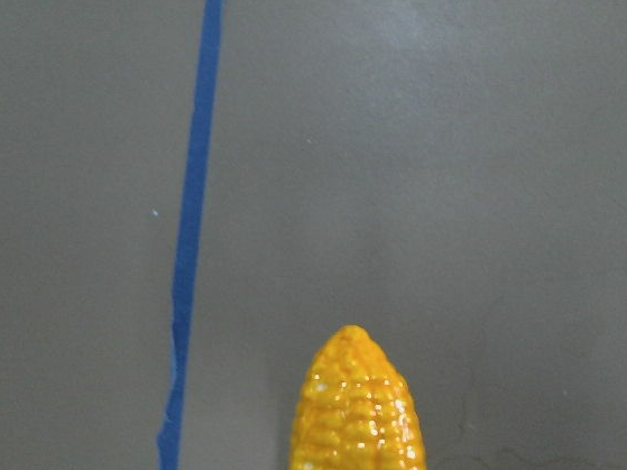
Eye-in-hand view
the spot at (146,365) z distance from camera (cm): 21.9
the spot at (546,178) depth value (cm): 22.9
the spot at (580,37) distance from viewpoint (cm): 24.3
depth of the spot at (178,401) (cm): 21.5
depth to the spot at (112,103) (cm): 24.6
